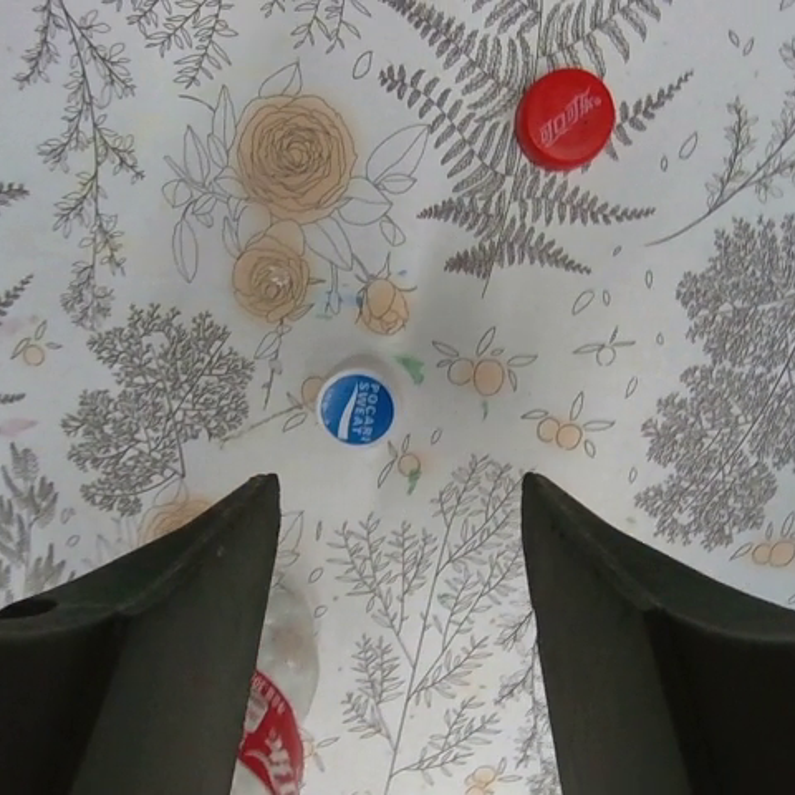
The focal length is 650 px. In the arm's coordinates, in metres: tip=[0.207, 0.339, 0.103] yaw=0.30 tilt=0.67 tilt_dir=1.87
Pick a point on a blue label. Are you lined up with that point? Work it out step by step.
Blue label: pixel (358, 409)
Going straight down, the gripper lands at: (401, 409)
Gap right in the image ≈ -0.014 m
Gap up in the image ≈ 0.003 m
Image right, in the arm's axes = (cos(yaw), sin(yaw)) = (cos(0.30), sin(0.30)) = (0.955, 0.296)
Image up, in the arm's axes = (-sin(yaw), cos(yaw)) = (-0.296, 0.955)
Move = gap right * image right + gap up * image up = -0.014 * (0.955, 0.296) + 0.003 * (-0.296, 0.955) = (-0.014, -0.001) m
New position = tip + move = (0.207, 0.339) + (-0.014, -0.001) = (0.193, 0.338) m
Distance to move = sqrt((-0.014)^2 + (-0.001)^2) = 0.014 m
Lined up (within 0.02 m)? 0.014 < 0.02, so yes
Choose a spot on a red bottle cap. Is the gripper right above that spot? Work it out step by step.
Red bottle cap: pixel (563, 125)
Going straight down, the gripper lands at: (401, 409)
Gap right in the image ≈ 0.050 m
Gap up in the image ≈ 0.093 m
Image right, in the arm's axes = (cos(yaw), sin(yaw)) = (cos(0.30), sin(0.30)) = (0.955, 0.296)
Image up, in the arm's axes = (-sin(yaw), cos(yaw)) = (-0.296, 0.955)
Move = gap right * image right + gap up * image up = 0.050 * (0.955, 0.296) + 0.093 * (-0.296, 0.955) = (0.020, 0.104) m
New position = tip + move = (0.207, 0.339) + (0.020, 0.104) = (0.227, 0.443) m
Distance to move = sqrt(0.020^2 + 0.104^2) = 0.106 m
Lined up (within 0.02 m)? 0.106 >= 0.02, so no
